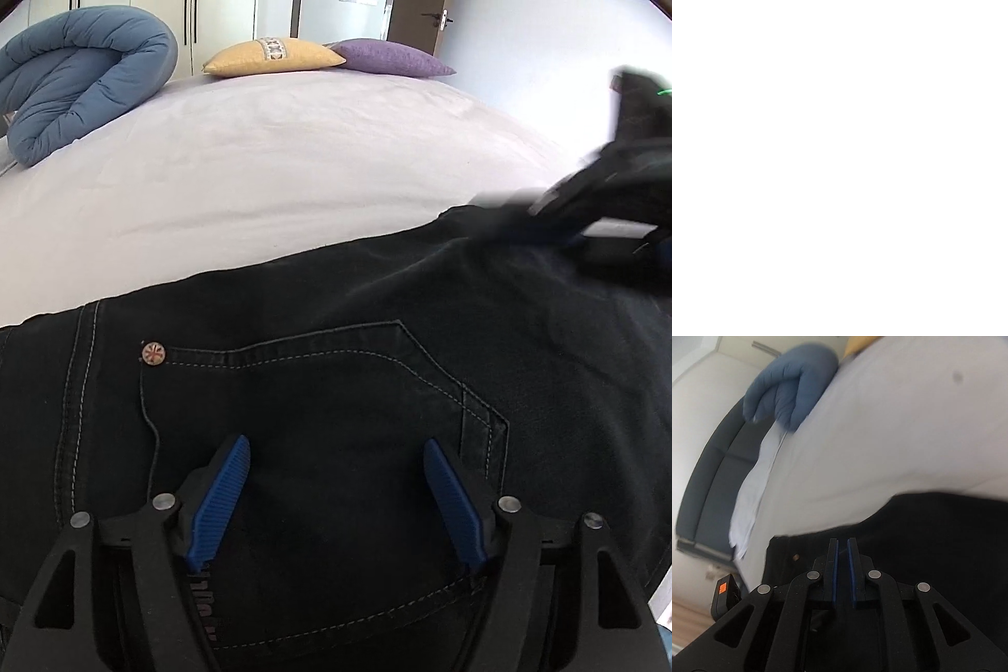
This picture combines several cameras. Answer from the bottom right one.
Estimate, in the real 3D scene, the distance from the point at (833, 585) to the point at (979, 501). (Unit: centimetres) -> Approximately 11 centimetres.
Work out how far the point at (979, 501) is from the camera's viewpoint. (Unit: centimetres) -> Somewhere near 8 centimetres.
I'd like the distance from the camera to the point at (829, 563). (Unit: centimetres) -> About 9 centimetres.
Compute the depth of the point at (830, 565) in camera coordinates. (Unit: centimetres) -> 9 centimetres.
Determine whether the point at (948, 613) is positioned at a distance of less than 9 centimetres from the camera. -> yes
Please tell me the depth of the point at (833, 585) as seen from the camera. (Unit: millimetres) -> Approximately 73 millimetres.
